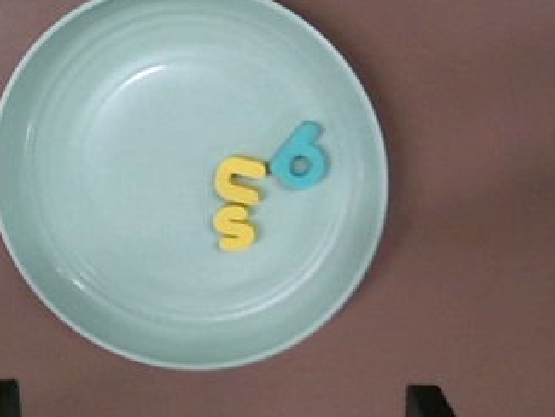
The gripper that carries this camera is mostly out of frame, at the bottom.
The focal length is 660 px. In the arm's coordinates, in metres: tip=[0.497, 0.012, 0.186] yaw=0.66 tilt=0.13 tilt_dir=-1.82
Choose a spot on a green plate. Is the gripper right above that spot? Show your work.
Green plate: pixel (53, 241)
Where the gripper would land: (274, 202)
Offset right in the image ≈ -0.118 m
Offset up in the image ≈ -0.021 m
Image right, in the arm's axes = (cos(yaw), sin(yaw)) = (cos(0.66), sin(0.66)) = (0.790, 0.613)
Image up, in the arm's axes = (-sin(yaw), cos(yaw)) = (-0.613, 0.790)
Move = offset right · image right + offset up · image up = -0.118 · (0.790, 0.613) + (-0.021) · (-0.613, 0.790) = (-0.080, -0.089) m
Target = tip + move = (0.497, 0.012) + (-0.080, -0.089) = (0.417, -0.077) m
Distance to move = √((-0.080)² + (-0.089)²) = 0.120 m
Lined up (within 0.02 m)? 0.120 ≥ 0.02, so no
